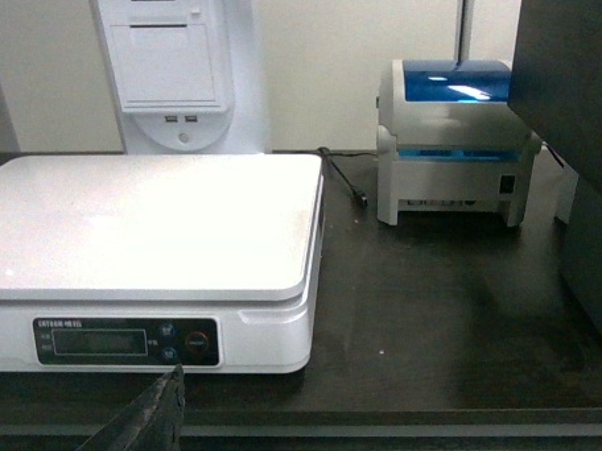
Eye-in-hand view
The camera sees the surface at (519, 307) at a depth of 18.9 in.
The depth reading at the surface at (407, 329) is 18.2 in.
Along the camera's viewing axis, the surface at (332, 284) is 21.1 in out.
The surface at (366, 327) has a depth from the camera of 18.4 in.
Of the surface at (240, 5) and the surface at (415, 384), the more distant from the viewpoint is the surface at (240, 5).
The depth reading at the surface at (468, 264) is 22.0 in.
